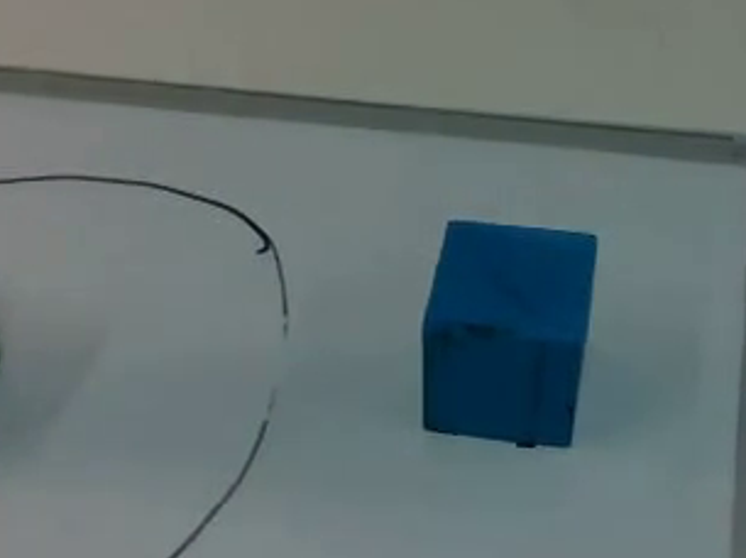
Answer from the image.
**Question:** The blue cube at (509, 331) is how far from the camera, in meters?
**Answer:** The camera is separated from the blue cube at (509, 331) by 0.451m.

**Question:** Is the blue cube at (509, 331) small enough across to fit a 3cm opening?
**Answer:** no

